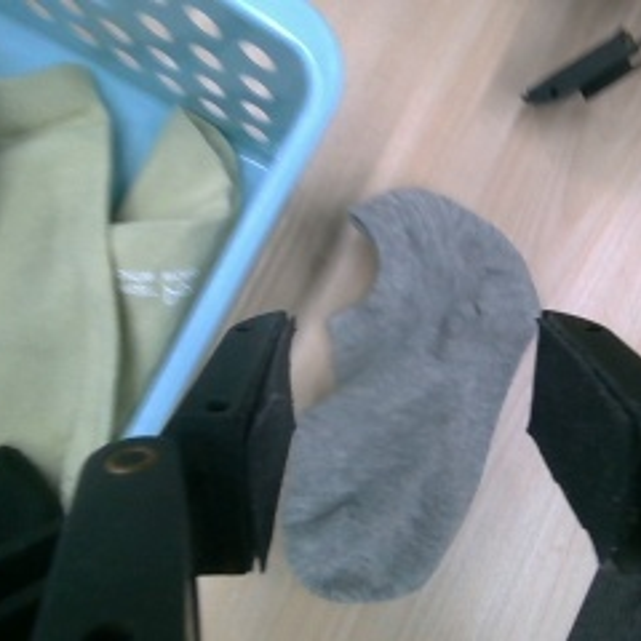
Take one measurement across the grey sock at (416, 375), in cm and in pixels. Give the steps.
Actual size ≈ 14.2 cm
Endpoints: (358, 600), (460, 210)
Size in pixels = √((460 − 358)² + (600 − 210)²) = 403 px
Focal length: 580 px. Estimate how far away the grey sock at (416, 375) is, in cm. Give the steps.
Depth = focal length × actual size ÷ size in pixels = 580 × 14.2 ÷ 403 = 20.4 cm
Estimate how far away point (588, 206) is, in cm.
23.1
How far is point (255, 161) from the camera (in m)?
0.201
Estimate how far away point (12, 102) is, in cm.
18.3
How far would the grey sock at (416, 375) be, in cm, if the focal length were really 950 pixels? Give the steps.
Depth = focal length × actual size ÷ size in pixels = 950 × 14.2 ÷ 403 = 33.5 cm
